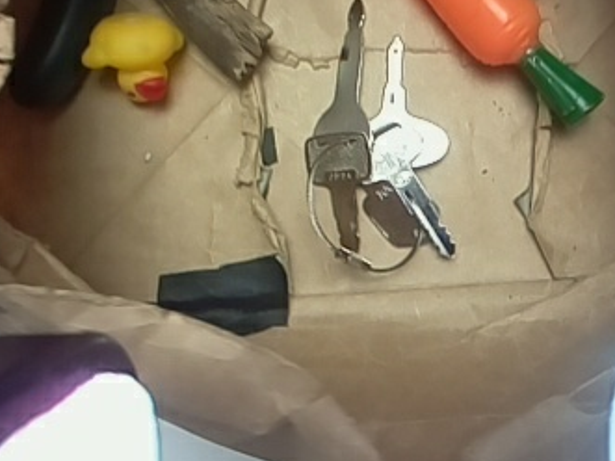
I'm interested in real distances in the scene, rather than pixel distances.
how far apart the point at (x=510, y=147) and the point at (x=275, y=101)
around 9.1 centimetres
What's the z-distance of the point at (x=444, y=244) from the camera?
around 22.6 centimetres
Depth ordering question: the point at (x=275, y=101) in front of the point at (x=259, y=396) relative to the camera? Write 1 for yes and 0 for no.
0
If I'm looking through this camera, how far away is the point at (x=510, y=147)?
around 22.8 centimetres
